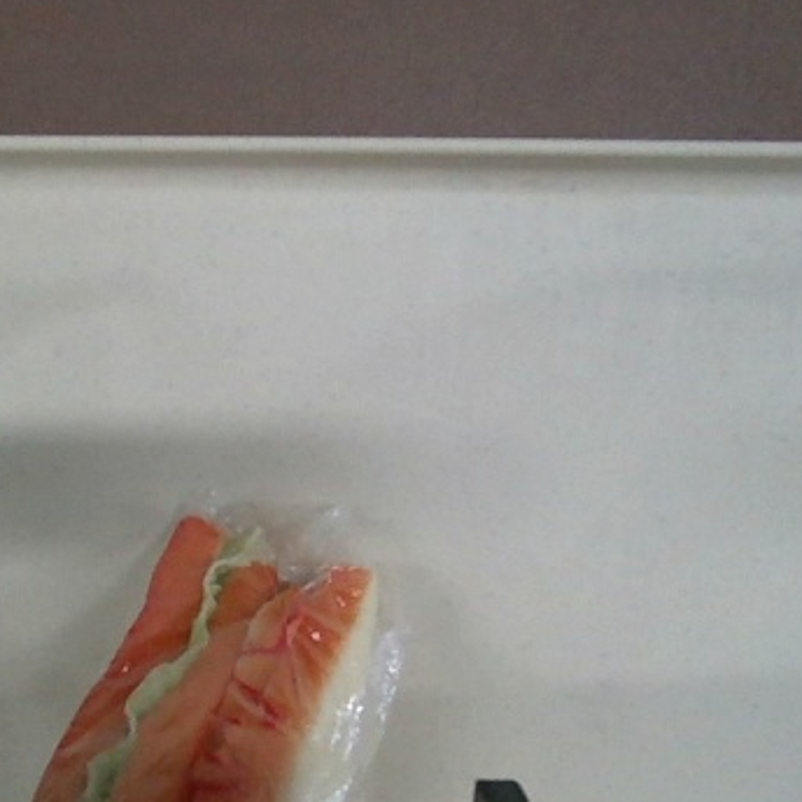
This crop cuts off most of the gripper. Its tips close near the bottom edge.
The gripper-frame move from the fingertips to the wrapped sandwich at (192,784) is 0.4 cm left, 0.3 cm up and 0.1 cm back.
